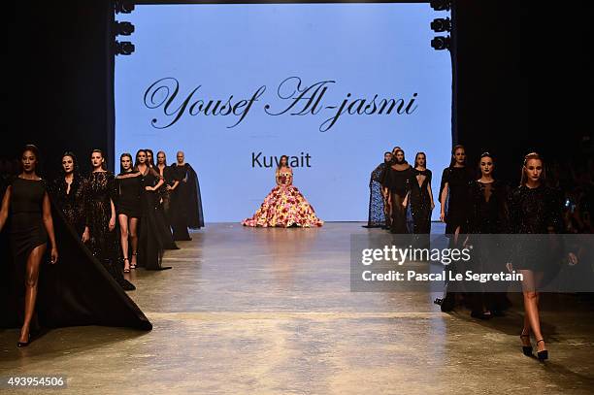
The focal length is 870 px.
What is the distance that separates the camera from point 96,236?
328 inches

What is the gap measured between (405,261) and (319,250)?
5.63 ft

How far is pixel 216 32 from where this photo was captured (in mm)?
19844

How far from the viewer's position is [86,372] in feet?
16.5

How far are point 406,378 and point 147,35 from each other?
630 inches

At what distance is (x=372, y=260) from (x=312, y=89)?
28.4 feet

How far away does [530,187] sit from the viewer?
18.7ft

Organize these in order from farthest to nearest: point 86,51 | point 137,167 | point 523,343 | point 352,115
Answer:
point 352,115 > point 86,51 > point 137,167 > point 523,343

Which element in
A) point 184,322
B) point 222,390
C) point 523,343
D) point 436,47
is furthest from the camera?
point 436,47

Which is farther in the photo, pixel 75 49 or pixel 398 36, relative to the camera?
pixel 398 36

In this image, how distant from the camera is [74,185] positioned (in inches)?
315

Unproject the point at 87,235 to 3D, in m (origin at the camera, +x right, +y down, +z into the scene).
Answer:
(-1.95, 0.35, 8.07)

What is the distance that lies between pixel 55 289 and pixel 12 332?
43 cm

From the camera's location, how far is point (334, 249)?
12.8 metres

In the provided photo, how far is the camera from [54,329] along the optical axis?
642cm

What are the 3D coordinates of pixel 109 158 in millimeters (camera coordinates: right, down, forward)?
(-3198, -661, 14750)

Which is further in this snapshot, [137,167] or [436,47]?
[436,47]

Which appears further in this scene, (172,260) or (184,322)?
(172,260)

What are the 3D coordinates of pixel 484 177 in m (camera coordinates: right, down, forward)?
(1.43, -0.16, 6.62)

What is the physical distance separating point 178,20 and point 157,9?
0.52 m

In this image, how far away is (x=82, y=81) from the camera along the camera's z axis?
12.5 m

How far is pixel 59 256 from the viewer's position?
6.39 metres

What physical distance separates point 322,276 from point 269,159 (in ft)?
33.4
